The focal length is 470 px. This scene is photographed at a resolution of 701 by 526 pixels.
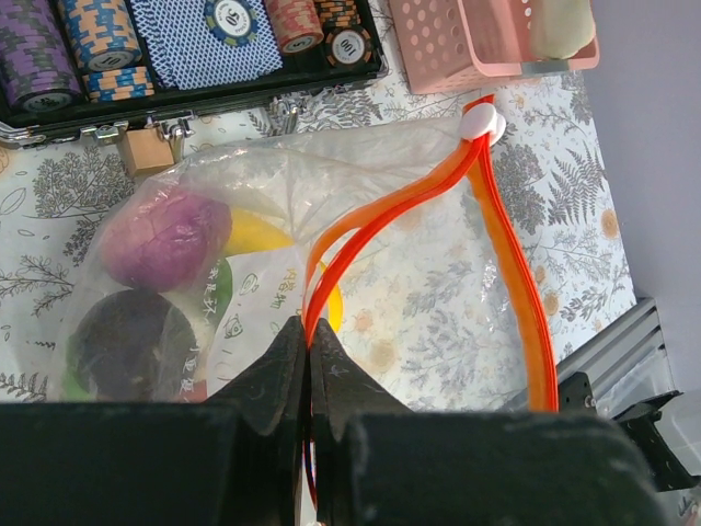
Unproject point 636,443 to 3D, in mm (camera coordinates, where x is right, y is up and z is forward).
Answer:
(250, -158, 427)

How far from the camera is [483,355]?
50.3cm

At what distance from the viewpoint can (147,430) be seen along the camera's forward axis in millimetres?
32

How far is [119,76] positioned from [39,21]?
48 mm

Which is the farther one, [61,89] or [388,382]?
[388,382]

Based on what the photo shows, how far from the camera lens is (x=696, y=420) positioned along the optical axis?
39.9 centimetres

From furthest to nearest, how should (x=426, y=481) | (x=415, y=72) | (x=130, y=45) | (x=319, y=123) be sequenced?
(x=415, y=72), (x=319, y=123), (x=130, y=45), (x=426, y=481)

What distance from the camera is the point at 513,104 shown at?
1.845 ft

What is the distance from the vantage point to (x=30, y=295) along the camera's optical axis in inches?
10.76

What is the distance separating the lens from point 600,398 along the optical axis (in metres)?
0.621

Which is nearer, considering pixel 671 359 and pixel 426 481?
pixel 426 481

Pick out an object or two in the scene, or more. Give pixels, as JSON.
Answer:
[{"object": "zipper", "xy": [509, 269]}]

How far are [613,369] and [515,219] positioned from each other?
0.266m

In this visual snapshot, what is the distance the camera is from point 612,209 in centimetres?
67.2

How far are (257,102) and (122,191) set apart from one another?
11.7cm

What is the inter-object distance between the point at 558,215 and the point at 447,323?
0.232 m

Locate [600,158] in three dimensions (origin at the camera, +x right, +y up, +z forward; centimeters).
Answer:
(33.8, 14.2, 66.4)

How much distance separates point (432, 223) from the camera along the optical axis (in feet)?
1.554
